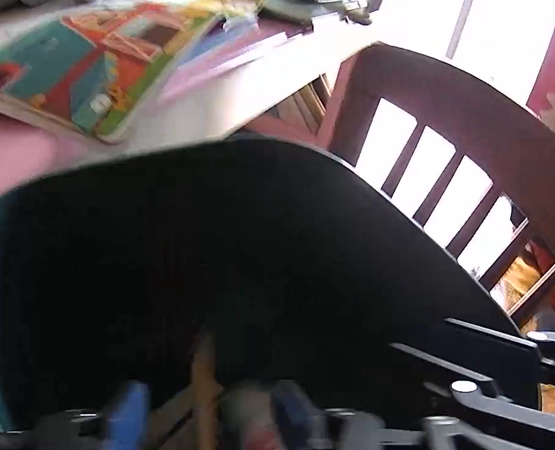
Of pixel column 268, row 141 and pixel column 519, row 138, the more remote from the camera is pixel column 519, row 138.
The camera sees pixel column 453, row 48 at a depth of 260.4 centimetres.
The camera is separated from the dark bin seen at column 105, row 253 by 24.0 centimetres.
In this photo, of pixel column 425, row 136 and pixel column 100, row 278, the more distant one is pixel column 425, row 136.
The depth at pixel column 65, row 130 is 23.3 centimetres.
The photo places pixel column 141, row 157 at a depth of 22.7 centimetres.
